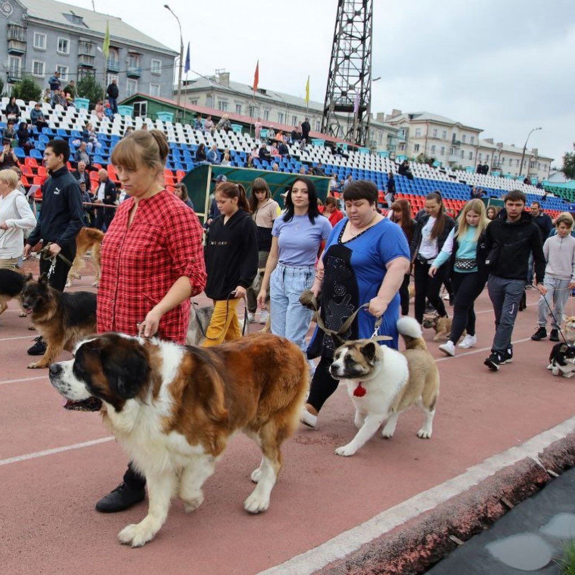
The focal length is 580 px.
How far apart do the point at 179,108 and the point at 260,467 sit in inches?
1576

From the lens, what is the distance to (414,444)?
16.8 feet

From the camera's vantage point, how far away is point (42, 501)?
12.0 ft

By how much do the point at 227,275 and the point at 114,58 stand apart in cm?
7872

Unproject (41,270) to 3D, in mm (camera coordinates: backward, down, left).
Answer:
(-7383, -212, 3149)

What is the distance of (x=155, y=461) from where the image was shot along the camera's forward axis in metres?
3.00

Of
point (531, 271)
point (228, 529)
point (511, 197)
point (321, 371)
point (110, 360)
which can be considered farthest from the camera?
point (531, 271)

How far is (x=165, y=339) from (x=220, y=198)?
2.77 m

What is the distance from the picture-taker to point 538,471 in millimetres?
4750

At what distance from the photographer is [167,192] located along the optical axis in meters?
3.43

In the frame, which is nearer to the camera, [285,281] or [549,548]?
[549,548]

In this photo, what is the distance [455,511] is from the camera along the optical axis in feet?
12.8

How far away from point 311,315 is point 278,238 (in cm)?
91

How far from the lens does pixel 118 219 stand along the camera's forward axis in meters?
3.50

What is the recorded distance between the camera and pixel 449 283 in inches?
414

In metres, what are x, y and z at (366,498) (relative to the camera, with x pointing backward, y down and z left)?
(-4.04, 1.48, -0.55)

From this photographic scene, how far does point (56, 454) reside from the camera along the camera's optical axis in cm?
441

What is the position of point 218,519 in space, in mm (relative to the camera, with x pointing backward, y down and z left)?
(-3605, 1454, 434)

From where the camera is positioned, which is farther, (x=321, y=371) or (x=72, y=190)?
(x=72, y=190)

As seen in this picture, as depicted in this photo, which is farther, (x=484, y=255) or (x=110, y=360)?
(x=484, y=255)

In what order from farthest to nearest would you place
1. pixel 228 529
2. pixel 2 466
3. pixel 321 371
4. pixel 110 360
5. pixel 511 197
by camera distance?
pixel 511 197
pixel 321 371
pixel 2 466
pixel 228 529
pixel 110 360

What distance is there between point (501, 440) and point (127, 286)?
149 inches

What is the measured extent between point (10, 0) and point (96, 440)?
7764 cm
